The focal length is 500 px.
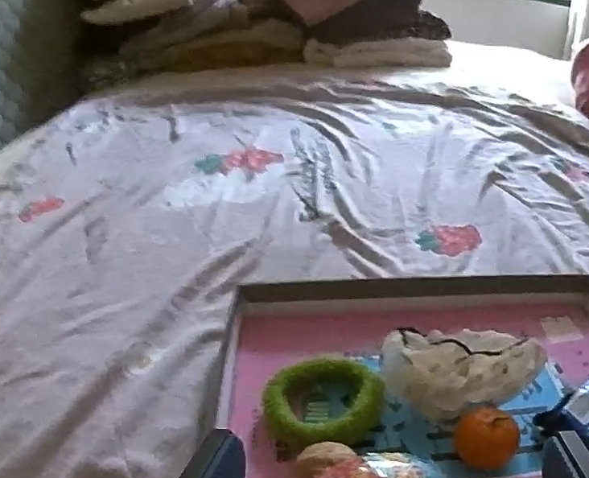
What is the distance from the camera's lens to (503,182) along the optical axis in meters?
0.575

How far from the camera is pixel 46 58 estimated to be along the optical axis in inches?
40.80

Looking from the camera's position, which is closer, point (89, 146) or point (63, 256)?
point (63, 256)

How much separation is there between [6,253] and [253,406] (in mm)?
362

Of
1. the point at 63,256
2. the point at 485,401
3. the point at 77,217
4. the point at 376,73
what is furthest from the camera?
the point at 376,73

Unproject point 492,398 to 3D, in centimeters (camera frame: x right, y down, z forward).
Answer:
(11.0, 9.0, 25.5)

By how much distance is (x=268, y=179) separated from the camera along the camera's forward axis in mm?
591

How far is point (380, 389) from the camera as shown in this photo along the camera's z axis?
289mm

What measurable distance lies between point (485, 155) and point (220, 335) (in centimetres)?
44.8

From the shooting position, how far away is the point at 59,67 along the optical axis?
3.564 feet

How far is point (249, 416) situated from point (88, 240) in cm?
29.5

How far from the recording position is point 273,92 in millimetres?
886

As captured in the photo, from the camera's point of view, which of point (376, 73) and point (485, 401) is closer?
point (485, 401)

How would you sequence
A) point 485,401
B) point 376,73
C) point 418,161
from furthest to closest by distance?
point 376,73, point 418,161, point 485,401

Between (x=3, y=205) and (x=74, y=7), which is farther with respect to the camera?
(x=74, y=7)

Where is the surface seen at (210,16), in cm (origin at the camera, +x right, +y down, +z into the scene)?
(-23.6, -56.9, 118.0)

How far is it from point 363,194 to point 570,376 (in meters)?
0.313

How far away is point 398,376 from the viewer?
27.7 centimetres

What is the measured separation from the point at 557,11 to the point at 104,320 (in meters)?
3.046

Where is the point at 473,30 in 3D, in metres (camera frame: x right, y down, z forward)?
(0.968, -1.245, 2.579)

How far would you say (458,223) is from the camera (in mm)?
500

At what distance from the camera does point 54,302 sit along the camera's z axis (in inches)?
16.26

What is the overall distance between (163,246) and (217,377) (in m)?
0.206
